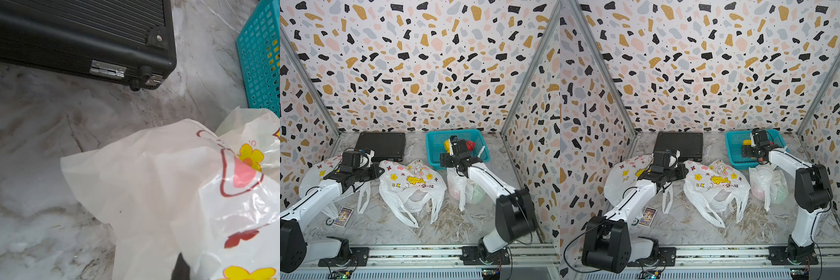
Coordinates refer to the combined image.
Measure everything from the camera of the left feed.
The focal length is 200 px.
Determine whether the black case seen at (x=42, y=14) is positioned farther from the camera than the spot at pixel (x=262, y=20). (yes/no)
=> no
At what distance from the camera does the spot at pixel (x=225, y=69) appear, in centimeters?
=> 32.5 cm
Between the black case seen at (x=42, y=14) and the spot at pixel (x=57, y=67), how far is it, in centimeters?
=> 5.0 cm
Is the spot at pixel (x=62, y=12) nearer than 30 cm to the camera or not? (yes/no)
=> yes
